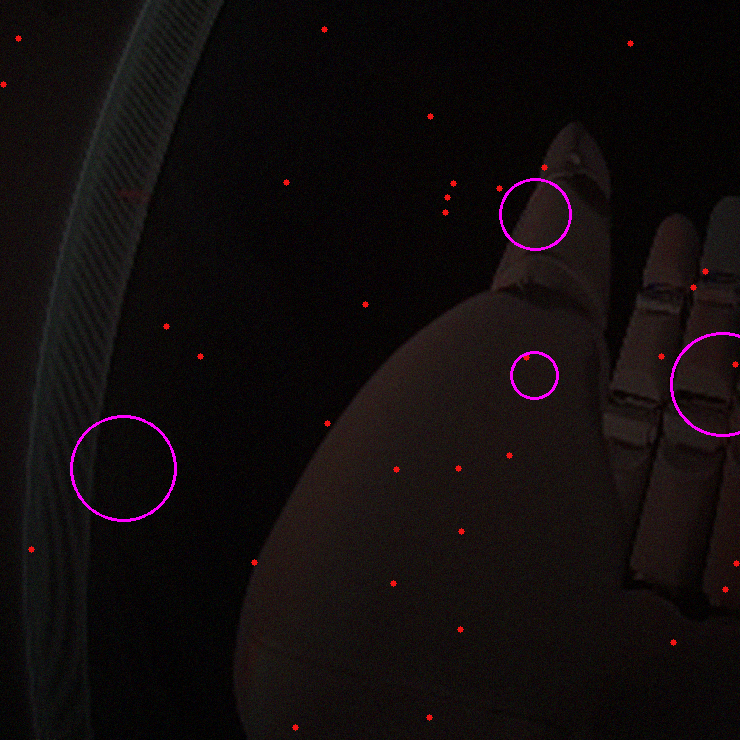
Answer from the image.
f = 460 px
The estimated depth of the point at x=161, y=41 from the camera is 107 cm.
